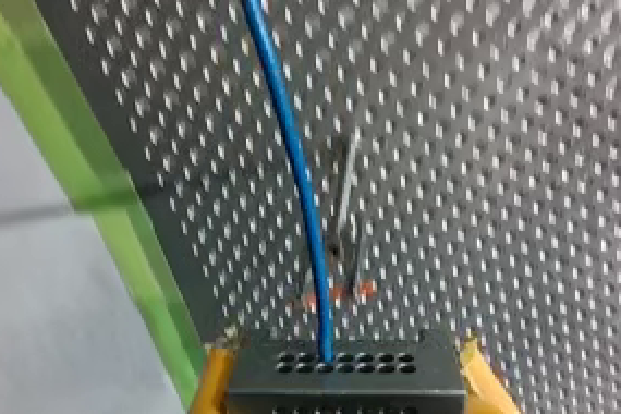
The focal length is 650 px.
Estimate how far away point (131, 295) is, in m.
0.513
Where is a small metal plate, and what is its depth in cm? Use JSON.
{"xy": [388, 393], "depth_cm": 11.2}
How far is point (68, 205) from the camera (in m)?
0.469
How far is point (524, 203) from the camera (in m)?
0.435
